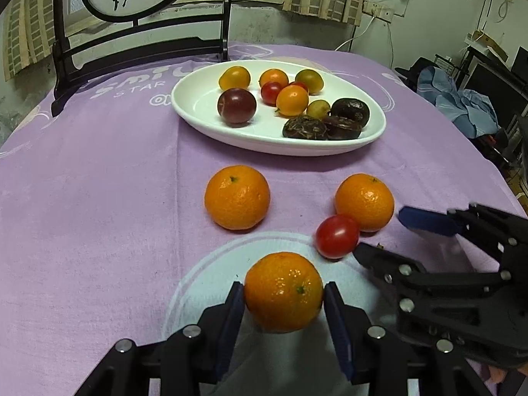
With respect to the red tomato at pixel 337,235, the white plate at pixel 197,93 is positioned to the left in the frame.
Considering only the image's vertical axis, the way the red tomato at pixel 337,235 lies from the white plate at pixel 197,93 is down.
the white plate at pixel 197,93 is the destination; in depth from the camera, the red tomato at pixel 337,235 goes farther
